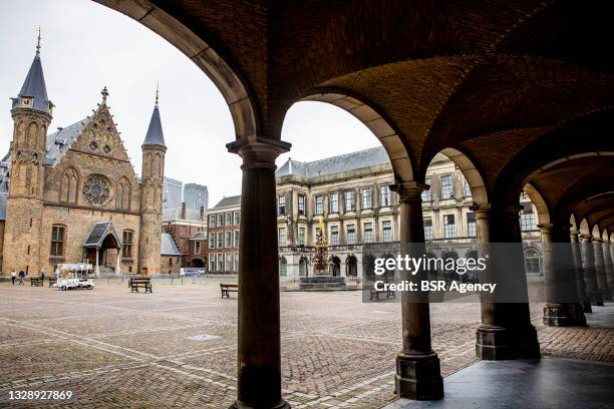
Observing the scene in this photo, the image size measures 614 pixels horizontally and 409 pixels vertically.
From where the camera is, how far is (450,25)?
15.5 feet

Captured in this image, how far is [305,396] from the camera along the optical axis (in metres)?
5.48

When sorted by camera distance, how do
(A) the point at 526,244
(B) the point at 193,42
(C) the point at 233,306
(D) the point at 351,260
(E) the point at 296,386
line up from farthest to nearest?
(D) the point at 351,260, (A) the point at 526,244, (C) the point at 233,306, (E) the point at 296,386, (B) the point at 193,42

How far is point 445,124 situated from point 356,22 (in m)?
2.88

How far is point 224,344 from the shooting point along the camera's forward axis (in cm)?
884

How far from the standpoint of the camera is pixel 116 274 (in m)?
39.4

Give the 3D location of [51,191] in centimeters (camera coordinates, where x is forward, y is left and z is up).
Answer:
(3647, 2256, 111)

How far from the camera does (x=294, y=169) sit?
52.1 metres

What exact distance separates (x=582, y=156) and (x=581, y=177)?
2.88 m

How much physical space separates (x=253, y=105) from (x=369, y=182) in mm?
41843

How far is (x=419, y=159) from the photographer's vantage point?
21.8 feet

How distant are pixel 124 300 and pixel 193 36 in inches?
724

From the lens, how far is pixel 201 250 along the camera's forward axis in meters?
69.1

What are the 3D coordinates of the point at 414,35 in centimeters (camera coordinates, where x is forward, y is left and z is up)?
(481, -126, 197)

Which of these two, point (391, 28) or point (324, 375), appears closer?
point (391, 28)

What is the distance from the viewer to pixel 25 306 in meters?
16.3

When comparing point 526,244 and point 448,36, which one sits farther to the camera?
point 526,244

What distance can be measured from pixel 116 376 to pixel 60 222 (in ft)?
119

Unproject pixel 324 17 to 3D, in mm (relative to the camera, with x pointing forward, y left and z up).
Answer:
(4473, -190, 2028)

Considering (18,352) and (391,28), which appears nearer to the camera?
(391,28)

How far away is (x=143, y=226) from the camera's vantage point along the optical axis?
4284cm

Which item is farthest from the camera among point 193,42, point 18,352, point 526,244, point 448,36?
point 526,244

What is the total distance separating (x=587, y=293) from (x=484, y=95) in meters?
13.1
